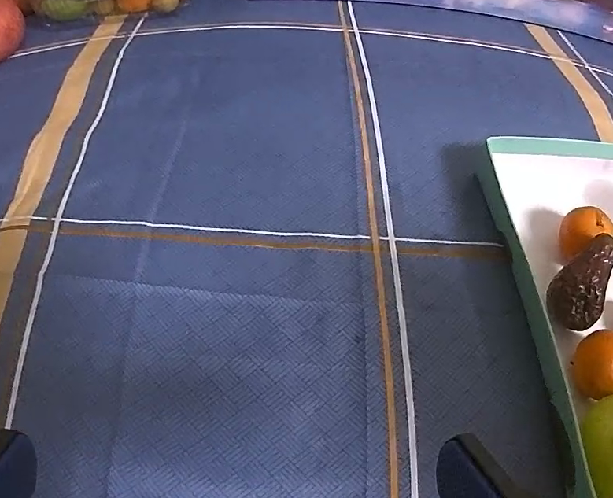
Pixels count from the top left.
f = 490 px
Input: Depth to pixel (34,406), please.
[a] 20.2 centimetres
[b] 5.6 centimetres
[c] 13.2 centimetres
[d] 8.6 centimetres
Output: [a]
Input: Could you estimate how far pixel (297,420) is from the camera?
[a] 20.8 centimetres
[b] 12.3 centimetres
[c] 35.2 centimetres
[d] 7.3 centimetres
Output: [a]
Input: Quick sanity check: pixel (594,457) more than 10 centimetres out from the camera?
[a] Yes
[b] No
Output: [a]
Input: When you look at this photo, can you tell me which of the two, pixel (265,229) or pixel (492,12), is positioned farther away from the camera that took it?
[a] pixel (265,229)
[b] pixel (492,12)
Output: [b]
